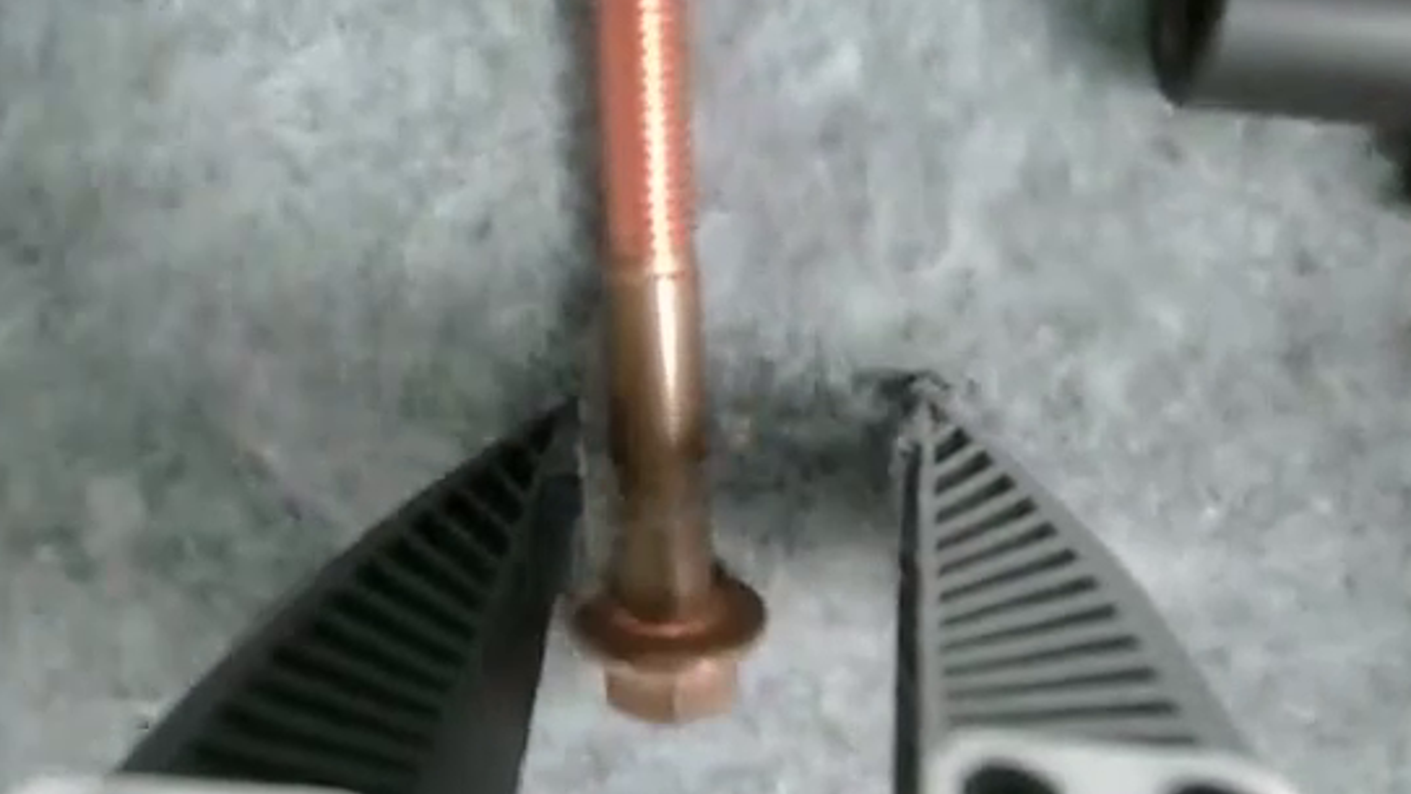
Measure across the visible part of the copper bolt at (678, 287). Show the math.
Actual size: about 6.8 cm
Edges: (666, 720), (685, 43)
Apparent size = sqrt((685 - 666)^2 + (720 - 43)^2) = 677 px
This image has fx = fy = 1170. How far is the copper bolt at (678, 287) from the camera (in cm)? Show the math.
Depth = focal length * actual size / apparent size = 1170 * 6.8 / 677 = 11.8 cm
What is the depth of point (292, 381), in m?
0.14
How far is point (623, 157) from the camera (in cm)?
11.4
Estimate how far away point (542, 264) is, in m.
0.13
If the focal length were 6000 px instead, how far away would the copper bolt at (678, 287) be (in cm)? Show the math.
Depth = focal length * actual size / apparent size = 6000 * 6.8 / 677 = 60.3 cm
